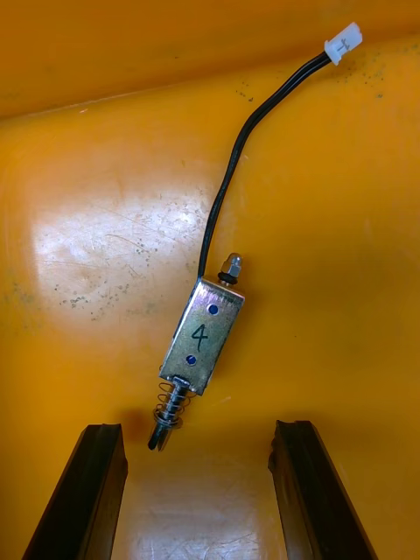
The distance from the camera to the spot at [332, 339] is 104 millimetres.
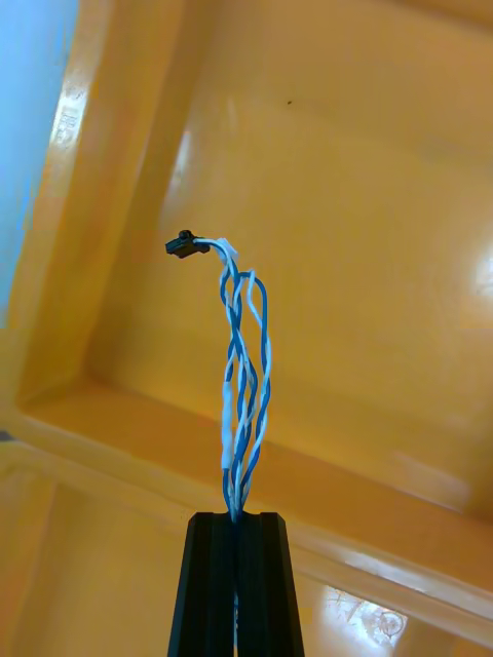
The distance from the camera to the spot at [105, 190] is 226 millimetres.
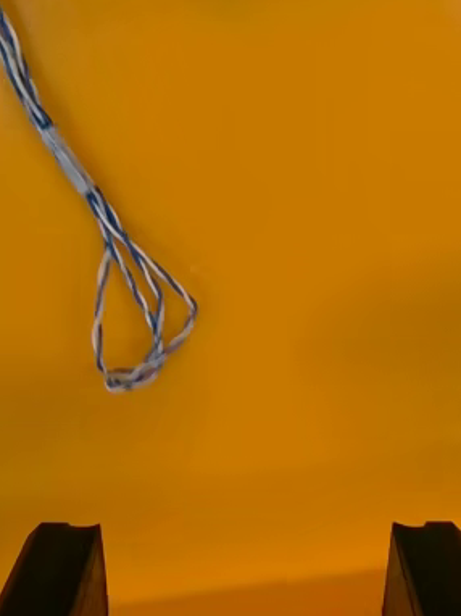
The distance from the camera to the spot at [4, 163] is 177 millimetres.
